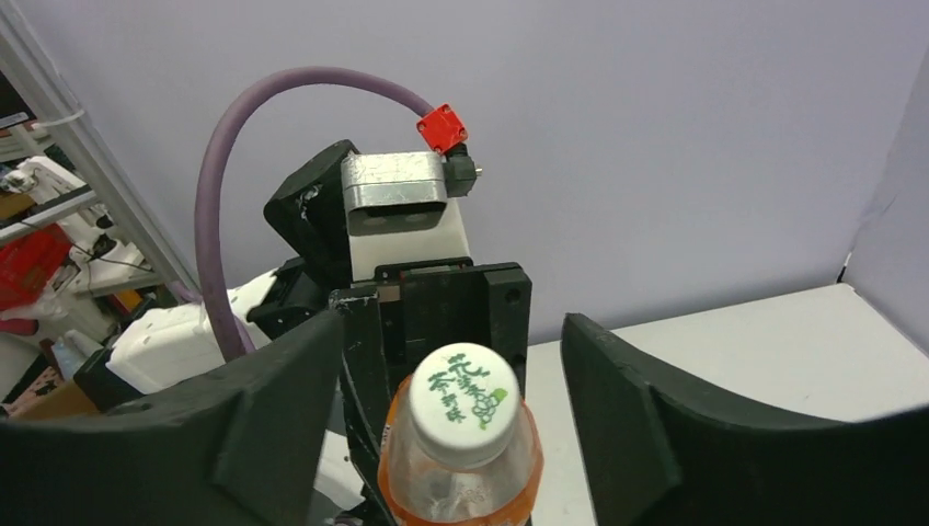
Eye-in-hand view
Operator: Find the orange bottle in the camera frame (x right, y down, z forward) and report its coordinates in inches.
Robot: (0.0, 2.2, 5.0)
